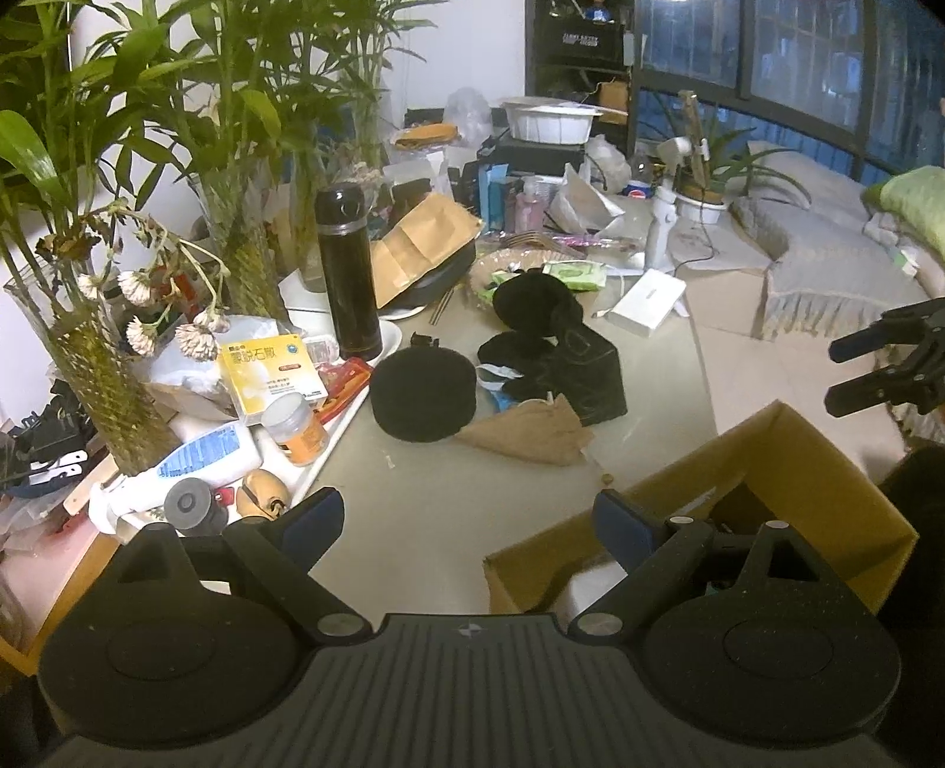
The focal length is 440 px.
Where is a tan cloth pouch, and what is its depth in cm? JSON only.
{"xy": [532, 435], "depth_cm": 46.5}
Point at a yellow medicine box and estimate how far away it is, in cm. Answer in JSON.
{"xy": [272, 378], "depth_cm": 47.0}
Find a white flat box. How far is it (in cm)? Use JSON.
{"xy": [647, 302], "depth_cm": 66.5}
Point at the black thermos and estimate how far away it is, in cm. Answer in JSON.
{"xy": [347, 272], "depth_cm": 51.5}
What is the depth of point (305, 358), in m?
0.514
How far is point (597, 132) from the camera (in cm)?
126.0
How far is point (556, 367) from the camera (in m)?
0.497
